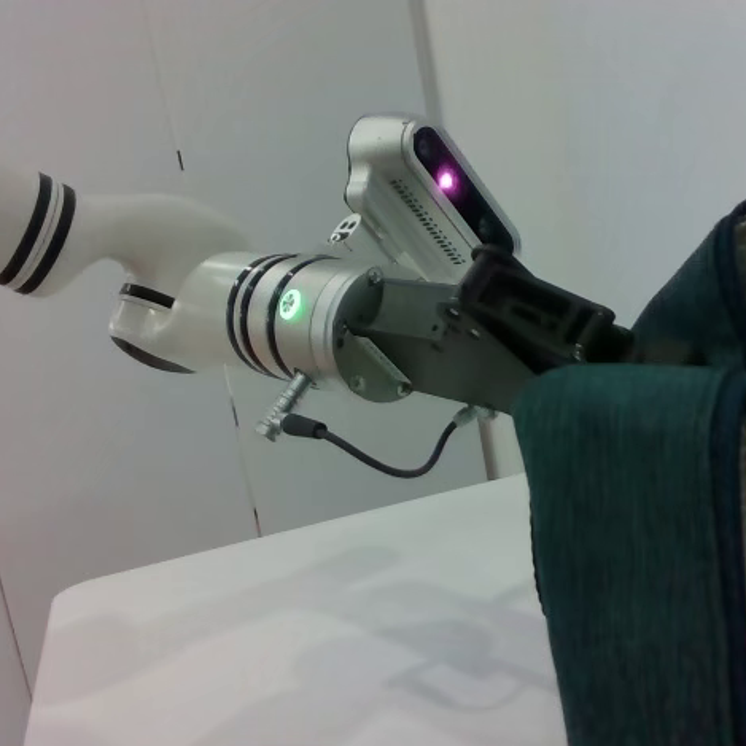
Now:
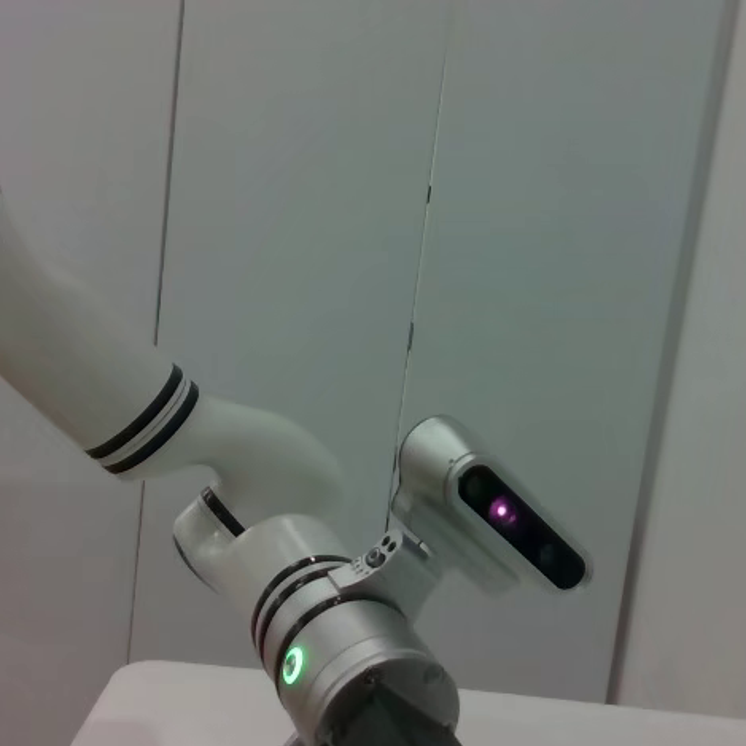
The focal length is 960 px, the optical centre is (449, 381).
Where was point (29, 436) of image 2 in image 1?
out of view
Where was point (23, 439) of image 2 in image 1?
out of view
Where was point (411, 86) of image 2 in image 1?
[123, 32]
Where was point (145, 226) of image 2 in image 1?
out of view
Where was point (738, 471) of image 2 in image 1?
[550, 275]
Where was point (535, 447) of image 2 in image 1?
hidden
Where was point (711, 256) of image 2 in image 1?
[462, 106]
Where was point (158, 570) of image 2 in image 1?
[36, 593]
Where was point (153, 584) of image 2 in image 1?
[36, 608]
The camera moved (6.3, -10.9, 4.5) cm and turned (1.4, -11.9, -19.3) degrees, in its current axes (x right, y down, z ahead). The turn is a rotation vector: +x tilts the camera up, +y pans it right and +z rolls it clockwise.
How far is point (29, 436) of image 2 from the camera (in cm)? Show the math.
Match in image 1: out of view, so can't triangulate
Depth ≈ 144.6 cm
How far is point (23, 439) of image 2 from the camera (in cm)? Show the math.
Match in image 1: out of view, so can't triangulate
Depth ≈ 144.7 cm
